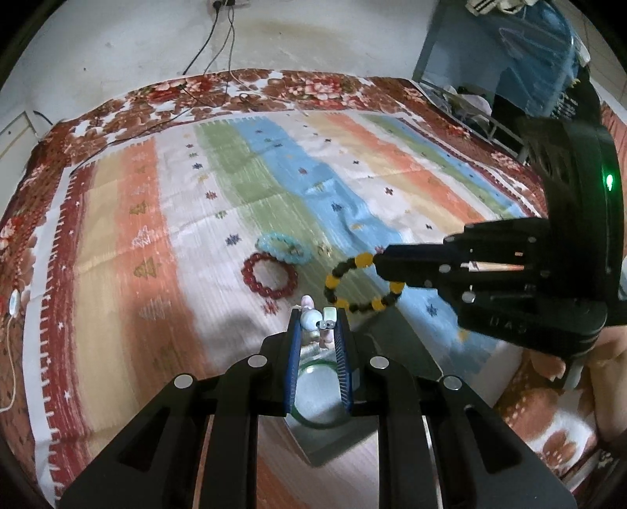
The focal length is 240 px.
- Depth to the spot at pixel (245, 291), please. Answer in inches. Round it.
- 11 in
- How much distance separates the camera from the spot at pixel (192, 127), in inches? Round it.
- 21 in
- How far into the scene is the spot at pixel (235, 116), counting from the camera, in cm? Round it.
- 60 cm
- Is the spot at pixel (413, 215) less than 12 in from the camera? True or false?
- false
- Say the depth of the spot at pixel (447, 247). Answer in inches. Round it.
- 6 in
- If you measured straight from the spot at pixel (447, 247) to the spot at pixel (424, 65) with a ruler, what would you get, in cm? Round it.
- 165 cm
